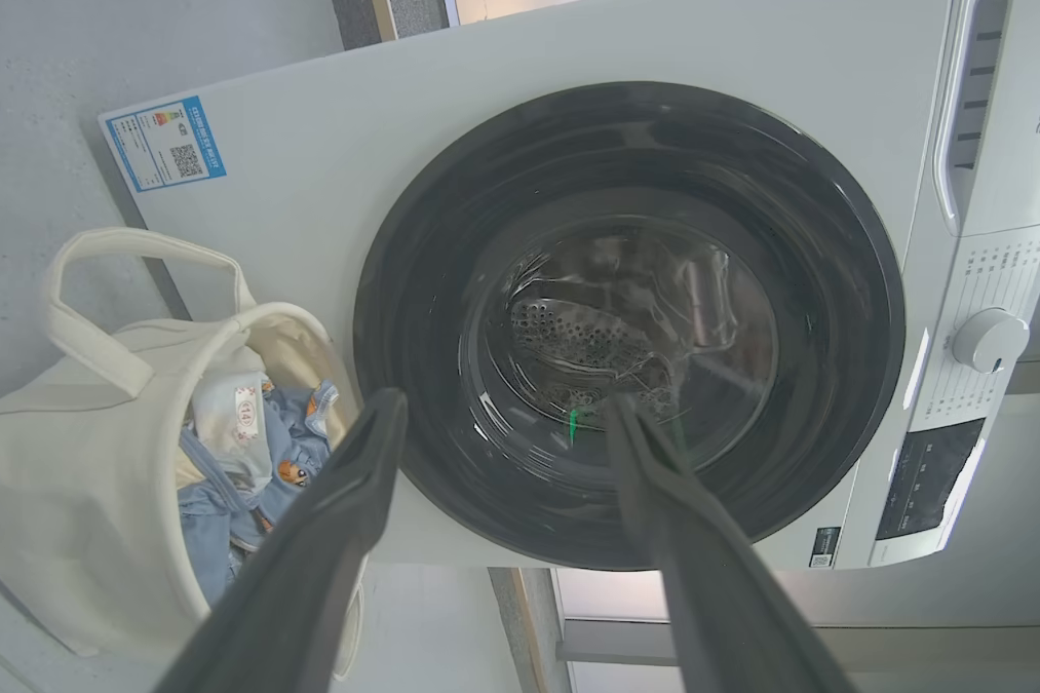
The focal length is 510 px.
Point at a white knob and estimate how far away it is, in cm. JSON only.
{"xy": [990, 339], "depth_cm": 42.4}
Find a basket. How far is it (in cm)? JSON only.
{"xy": [72, 485], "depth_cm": 31.0}
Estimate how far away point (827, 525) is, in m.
0.552
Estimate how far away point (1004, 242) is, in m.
0.401
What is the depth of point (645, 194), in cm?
42.2
